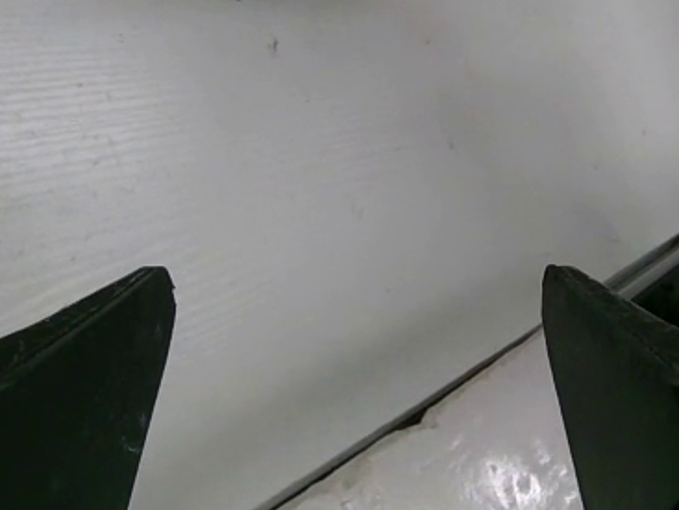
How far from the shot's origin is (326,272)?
329 millimetres

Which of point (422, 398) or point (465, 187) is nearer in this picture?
point (422, 398)

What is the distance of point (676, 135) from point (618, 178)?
0.117m

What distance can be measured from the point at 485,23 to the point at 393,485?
0.279 m

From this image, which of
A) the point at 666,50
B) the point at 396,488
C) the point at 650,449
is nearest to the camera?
the point at 650,449

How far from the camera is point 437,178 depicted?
0.388m

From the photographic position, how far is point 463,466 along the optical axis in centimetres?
36.1

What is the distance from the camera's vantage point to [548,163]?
457mm

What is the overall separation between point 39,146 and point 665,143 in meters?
0.488

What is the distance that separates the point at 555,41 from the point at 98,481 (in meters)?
0.457

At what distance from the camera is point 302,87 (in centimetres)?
33.8

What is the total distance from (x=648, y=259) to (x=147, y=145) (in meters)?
0.392

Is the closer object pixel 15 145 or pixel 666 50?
pixel 15 145

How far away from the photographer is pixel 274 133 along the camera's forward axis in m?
0.323

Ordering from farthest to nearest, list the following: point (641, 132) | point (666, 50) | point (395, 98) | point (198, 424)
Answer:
point (666, 50)
point (641, 132)
point (395, 98)
point (198, 424)

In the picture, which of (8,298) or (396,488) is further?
(396,488)

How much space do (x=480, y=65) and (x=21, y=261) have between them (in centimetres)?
28.9

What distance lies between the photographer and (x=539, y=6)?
48.4cm

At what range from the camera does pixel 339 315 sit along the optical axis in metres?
0.330

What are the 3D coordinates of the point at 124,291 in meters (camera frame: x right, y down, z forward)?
(-0.037, 0.006, 0.128)

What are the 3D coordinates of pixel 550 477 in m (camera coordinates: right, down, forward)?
(0.116, 0.122, 0.401)

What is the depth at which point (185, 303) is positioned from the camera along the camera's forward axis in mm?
284

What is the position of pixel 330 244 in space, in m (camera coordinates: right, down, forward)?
(-0.004, -0.005, 0.333)
